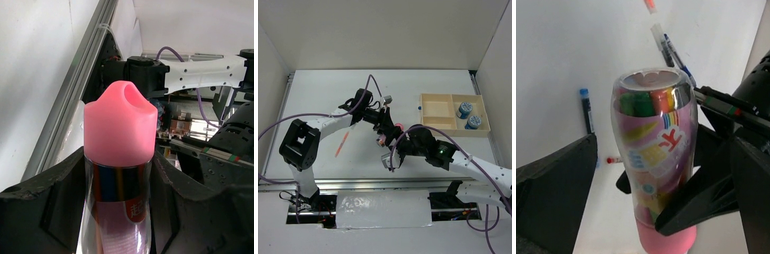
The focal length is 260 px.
* **fingertips → the short pink cylinder located at x=654, y=149 (cm):** 1
